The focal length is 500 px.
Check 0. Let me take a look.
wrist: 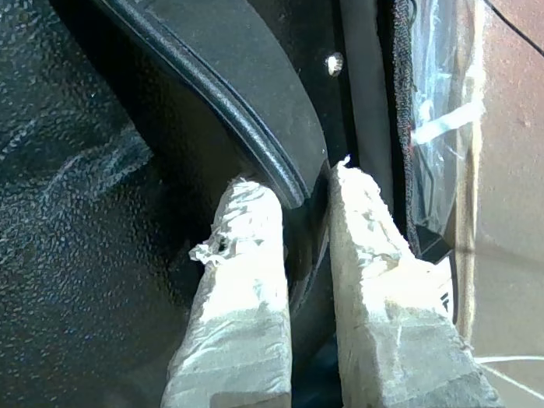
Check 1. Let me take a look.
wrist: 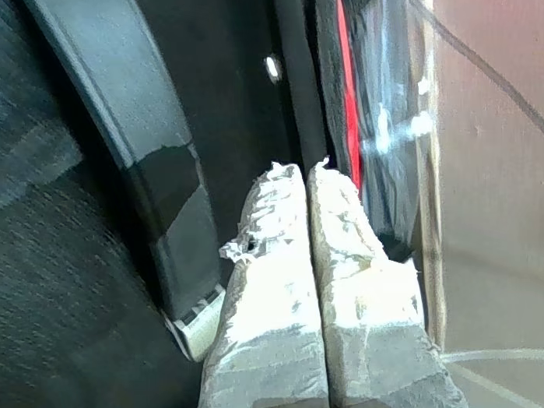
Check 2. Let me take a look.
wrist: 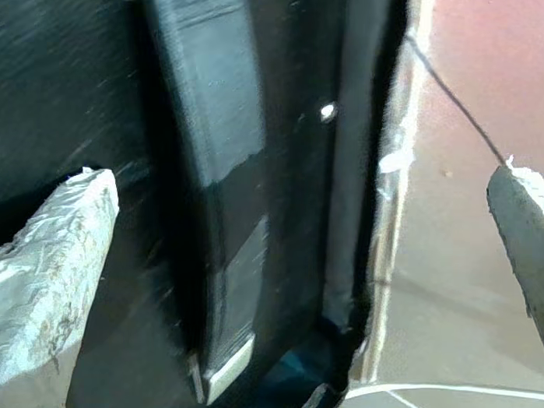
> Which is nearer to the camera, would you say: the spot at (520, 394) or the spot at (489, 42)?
The spot at (489, 42) sits closer.
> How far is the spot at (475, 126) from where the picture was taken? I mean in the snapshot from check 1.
That's 47.2 cm.
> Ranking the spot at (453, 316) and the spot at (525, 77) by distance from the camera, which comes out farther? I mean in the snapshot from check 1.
The more distant is the spot at (453, 316).
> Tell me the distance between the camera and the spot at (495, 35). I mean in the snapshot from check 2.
41.9 cm, roughly.
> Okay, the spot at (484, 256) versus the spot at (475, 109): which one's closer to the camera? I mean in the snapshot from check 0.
I'd say the spot at (475, 109).
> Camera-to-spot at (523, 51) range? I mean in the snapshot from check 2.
It's 40.9 cm away.
